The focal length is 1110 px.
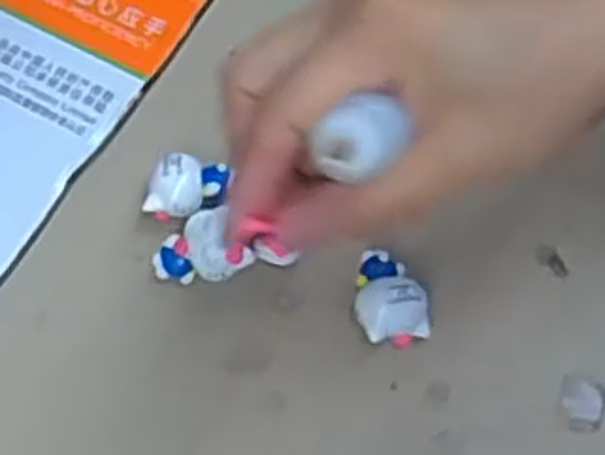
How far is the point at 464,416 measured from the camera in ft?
1.290

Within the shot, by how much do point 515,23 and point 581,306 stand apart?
0.151 metres

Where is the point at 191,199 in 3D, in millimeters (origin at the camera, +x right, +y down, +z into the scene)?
(-41, -11, 415)

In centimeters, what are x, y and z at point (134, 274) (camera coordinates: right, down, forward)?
(-6.2, 1.7, 41.8)

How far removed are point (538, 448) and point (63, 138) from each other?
0.211 m

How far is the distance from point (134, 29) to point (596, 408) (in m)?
0.232

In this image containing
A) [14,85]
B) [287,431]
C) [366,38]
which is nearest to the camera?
[366,38]

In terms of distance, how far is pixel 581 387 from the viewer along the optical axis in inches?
15.57

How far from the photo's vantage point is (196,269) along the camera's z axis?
0.408m

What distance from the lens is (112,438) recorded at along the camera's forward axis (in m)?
0.396

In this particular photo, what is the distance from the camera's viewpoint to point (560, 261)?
0.415 meters

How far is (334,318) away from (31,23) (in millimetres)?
174

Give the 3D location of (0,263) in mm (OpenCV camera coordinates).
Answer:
(-109, 13, 409)

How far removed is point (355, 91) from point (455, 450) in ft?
0.509

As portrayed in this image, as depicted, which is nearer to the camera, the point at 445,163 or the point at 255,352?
the point at 445,163

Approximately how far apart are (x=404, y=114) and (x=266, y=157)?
39 millimetres

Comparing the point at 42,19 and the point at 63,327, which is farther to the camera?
the point at 42,19

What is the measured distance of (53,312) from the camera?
1.355ft

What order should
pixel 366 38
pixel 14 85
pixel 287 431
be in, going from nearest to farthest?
pixel 366 38 < pixel 287 431 < pixel 14 85

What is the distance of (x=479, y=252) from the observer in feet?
1.361

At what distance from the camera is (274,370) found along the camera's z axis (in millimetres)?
404

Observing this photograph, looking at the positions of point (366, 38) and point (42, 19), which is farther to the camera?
point (42, 19)

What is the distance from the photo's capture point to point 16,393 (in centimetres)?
40.1
